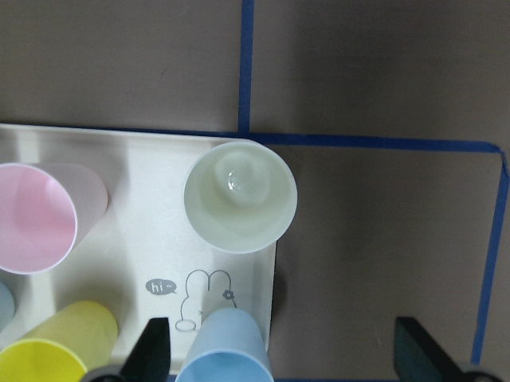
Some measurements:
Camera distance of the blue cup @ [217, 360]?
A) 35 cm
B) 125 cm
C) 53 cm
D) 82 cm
A)
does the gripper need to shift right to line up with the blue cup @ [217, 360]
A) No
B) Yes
A)
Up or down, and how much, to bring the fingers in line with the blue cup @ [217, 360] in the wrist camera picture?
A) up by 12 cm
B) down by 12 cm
B)
